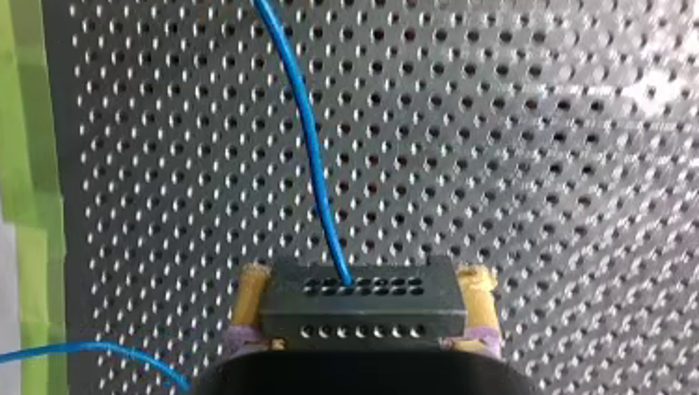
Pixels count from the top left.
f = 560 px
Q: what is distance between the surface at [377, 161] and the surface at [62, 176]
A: ~0.235 meters
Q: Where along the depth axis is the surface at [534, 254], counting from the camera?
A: ~0.380 meters
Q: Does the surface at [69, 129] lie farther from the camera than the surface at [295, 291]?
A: yes
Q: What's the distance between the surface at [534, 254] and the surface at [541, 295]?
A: ~0.030 meters
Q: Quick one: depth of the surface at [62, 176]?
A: ~0.421 meters
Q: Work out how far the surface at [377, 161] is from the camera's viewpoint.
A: ~0.385 meters
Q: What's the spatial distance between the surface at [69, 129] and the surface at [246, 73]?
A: ~0.140 meters
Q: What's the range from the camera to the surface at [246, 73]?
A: ~0.383 meters
